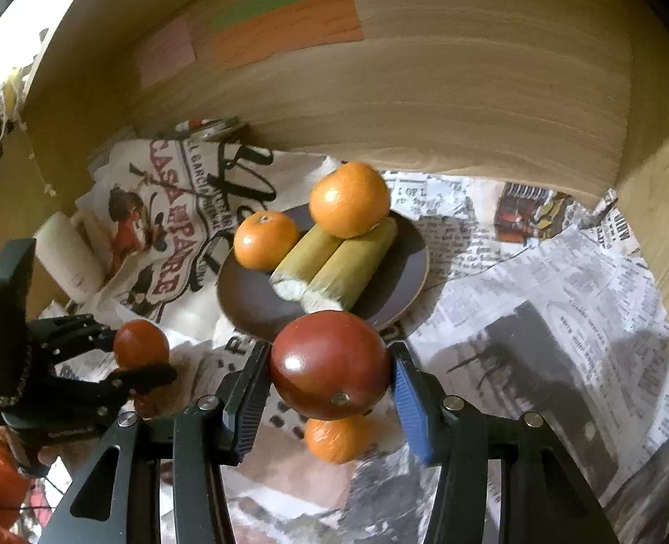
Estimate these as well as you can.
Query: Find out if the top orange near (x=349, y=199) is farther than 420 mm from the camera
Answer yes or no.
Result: No.
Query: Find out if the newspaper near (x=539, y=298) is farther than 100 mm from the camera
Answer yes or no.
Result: Yes.
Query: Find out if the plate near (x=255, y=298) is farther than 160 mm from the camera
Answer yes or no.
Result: Yes.
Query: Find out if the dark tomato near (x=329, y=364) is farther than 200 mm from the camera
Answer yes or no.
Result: No.
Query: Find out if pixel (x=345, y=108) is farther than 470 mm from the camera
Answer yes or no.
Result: No.
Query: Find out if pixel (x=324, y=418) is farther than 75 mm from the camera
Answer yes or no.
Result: Yes.
